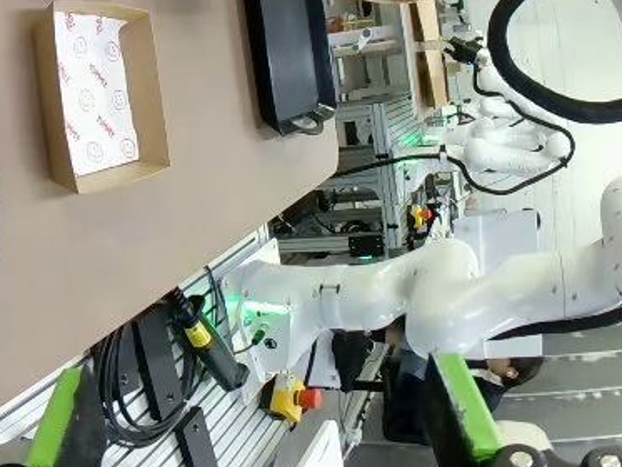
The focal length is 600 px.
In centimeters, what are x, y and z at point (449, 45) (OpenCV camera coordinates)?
(62.4, -82.4, 254.7)

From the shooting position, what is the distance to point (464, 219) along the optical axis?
2.67m

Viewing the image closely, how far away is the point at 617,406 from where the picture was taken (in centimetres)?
370.9

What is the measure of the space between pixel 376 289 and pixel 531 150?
1.81 metres

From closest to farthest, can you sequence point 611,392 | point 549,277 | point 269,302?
point 549,277, point 269,302, point 611,392

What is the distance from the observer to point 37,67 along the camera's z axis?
1.339 feet

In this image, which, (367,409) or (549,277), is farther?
(367,409)

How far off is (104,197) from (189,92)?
0.18 metres

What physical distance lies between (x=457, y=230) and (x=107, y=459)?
86.95 inches

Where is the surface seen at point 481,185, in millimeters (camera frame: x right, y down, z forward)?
(735, -196, 2532)

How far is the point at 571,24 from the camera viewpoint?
4351 mm

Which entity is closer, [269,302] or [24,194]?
[24,194]

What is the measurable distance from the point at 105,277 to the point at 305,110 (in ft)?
1.77

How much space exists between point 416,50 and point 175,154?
1.85 metres

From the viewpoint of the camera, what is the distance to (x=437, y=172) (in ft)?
8.98

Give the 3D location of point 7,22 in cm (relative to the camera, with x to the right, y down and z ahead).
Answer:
(-21.7, -14.8, 37.5)

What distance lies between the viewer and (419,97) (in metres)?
2.32

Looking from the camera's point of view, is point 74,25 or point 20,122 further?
point 74,25

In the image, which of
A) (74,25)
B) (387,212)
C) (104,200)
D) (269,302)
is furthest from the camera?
(387,212)

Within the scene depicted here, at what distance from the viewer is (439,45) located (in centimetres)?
238.2

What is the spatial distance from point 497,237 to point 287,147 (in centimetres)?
190.9

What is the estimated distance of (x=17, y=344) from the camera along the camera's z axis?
1.266 feet

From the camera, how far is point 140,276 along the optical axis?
0.53m
